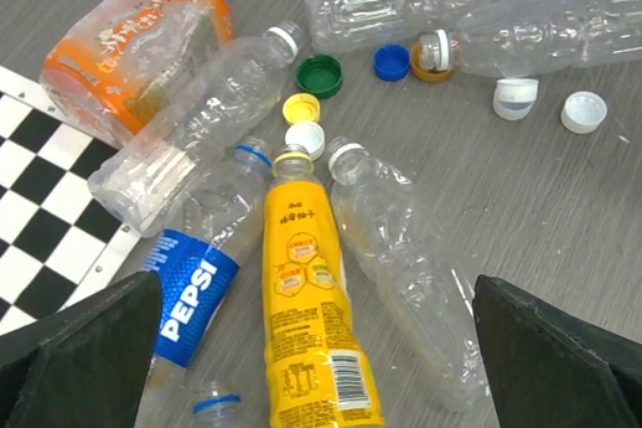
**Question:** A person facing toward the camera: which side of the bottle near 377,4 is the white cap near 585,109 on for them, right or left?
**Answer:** left

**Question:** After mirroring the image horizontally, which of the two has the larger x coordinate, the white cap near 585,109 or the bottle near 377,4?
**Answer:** the bottle

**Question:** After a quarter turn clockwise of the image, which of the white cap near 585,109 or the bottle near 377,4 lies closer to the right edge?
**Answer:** the bottle

